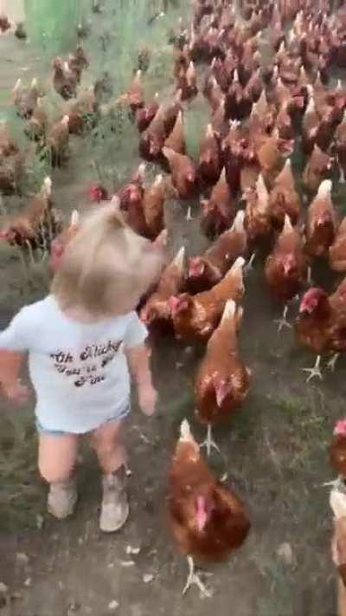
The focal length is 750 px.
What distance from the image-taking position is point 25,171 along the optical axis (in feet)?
11.8

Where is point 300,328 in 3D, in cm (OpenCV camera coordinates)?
(41, 7, 244)

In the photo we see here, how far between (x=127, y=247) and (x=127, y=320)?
0.84 feet

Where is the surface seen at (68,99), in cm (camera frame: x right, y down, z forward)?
(-63, -125, 452)

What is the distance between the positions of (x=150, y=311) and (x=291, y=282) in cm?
54

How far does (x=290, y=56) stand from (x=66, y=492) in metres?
3.68

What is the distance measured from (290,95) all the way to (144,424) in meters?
2.38

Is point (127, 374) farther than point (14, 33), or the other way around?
point (14, 33)

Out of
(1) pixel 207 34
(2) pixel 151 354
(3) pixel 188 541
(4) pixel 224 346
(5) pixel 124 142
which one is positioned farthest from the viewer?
(1) pixel 207 34

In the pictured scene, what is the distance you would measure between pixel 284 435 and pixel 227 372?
1.15ft

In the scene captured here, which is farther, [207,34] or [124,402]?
[207,34]

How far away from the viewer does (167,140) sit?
3.63 m

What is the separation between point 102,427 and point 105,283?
0.52 metres

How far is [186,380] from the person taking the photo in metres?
2.56

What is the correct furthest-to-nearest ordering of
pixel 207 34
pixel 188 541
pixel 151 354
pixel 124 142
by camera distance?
pixel 207 34 → pixel 124 142 → pixel 151 354 → pixel 188 541

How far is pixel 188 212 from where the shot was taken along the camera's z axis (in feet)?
11.3

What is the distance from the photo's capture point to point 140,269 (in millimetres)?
1612

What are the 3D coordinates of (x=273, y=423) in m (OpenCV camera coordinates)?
(0.32, 0.36, 2.39)

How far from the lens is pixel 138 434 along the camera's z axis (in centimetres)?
235

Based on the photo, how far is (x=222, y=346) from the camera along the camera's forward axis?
219 cm

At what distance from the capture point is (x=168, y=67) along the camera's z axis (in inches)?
210

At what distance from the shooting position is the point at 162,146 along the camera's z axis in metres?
3.66

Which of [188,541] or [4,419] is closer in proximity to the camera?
[188,541]
